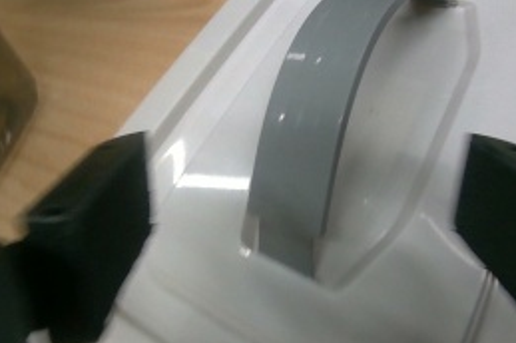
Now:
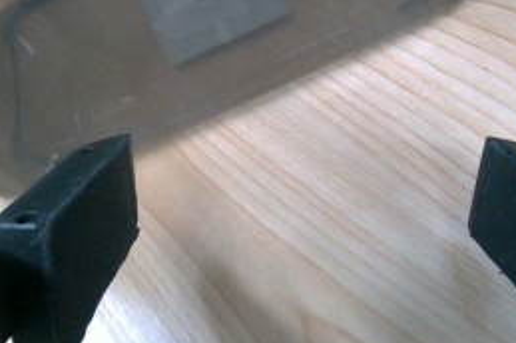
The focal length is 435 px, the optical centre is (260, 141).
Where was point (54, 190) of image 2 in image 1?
on the gripper
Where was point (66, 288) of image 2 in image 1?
on the gripper
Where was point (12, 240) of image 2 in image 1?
on the gripper
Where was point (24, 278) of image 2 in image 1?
on the gripper
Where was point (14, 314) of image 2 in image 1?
on the gripper
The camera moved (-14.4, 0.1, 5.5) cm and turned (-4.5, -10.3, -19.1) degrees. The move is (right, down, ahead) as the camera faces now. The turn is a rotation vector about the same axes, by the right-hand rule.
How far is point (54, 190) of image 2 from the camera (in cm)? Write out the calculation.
Match in image 1: it moves with the camera, so can't triangulate
Estimated depth: about 7.0 cm
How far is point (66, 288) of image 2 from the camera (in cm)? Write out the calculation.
Match in image 1: it moves with the camera, so can't triangulate
Estimated depth: about 6.6 cm
